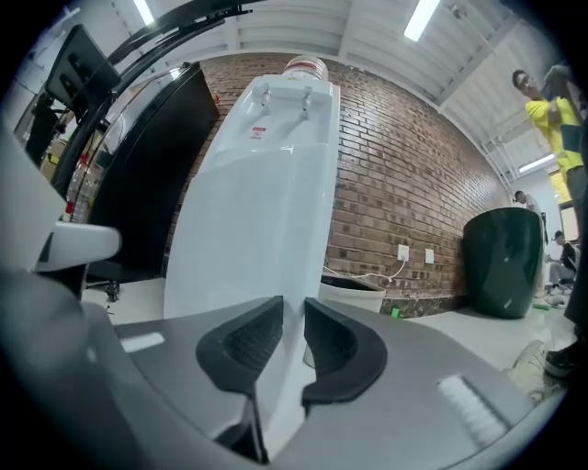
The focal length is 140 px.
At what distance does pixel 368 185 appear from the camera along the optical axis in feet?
2.298

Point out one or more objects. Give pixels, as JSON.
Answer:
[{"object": "door", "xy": [240, 240]}]

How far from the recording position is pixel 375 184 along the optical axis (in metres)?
0.704

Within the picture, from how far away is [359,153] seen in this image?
0.726 meters

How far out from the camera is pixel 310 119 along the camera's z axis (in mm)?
312

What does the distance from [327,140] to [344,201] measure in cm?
44.3

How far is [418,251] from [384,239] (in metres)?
0.279

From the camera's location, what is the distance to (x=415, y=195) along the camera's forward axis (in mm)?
721

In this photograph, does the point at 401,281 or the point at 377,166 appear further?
the point at 377,166

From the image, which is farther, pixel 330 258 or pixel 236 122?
pixel 330 258

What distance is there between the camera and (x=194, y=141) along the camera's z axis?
570 mm

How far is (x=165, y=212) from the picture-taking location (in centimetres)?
52.1

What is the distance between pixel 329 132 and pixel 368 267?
2.030 feet

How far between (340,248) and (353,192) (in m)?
0.307

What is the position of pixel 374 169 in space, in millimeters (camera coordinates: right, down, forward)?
(475, -378, 719)

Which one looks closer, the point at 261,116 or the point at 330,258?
the point at 261,116

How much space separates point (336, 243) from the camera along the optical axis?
643 millimetres

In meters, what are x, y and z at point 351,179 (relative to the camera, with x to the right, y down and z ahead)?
(0.309, -0.290, 0.697)
